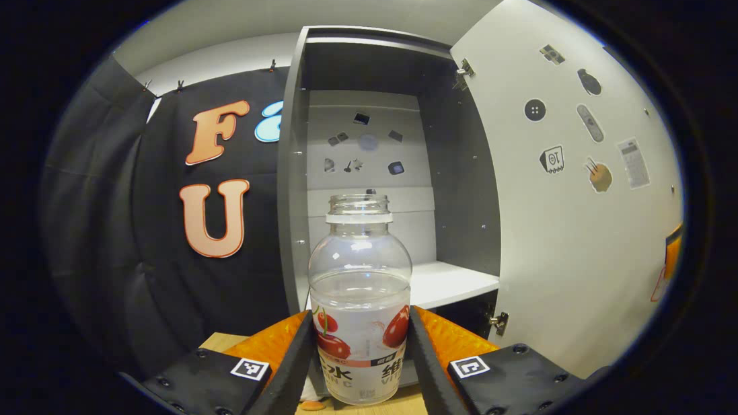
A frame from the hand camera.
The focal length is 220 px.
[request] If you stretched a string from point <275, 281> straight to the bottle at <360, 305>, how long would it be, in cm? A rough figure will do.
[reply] 67 centimeters
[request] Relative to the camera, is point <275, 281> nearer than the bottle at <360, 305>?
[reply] No
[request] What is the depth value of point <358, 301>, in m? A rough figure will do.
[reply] 0.10 meters
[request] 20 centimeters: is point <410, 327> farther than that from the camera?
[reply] No
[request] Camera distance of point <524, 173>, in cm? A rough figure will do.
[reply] 27 centimeters
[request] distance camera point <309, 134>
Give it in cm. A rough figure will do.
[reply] 56 centimeters
